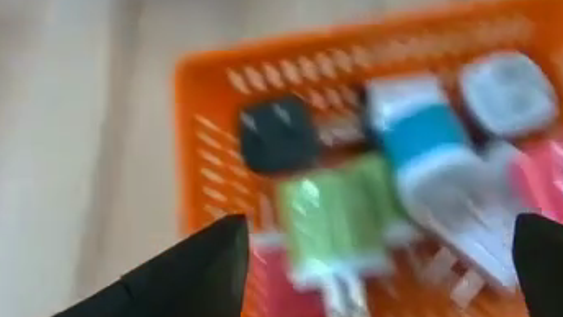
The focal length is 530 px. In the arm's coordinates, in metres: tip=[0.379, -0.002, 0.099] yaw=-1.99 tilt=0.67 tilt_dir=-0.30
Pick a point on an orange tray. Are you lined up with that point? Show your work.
Orange tray: pixel (316, 62)
Going straight down, the gripper lands at: (388, 271)
Error right in the image ≈ -0.024 m
Error up in the image ≈ 0.075 m
Image right, in the arm's axes = (cos(yaw), sin(yaw)) = (cos(-1.99), sin(-1.99)) = (-0.407, -0.913)
Image up, in the arm's axes = (-sin(yaw), cos(yaw)) = (0.913, -0.407)
Move = error right * image right + error up * image up = -0.024 * (-0.407, -0.913) + 0.075 * (0.913, -0.407) = (0.078, -0.009) m
Goal = tip + move = (0.379, -0.002) + (0.078, -0.009) = (0.457, -0.011) m
Length of the move = sqrt(0.078^2 + (-0.009)^2) = 0.079 m
Lined up (within 0.02 m)? 0.079 >= 0.02, so no
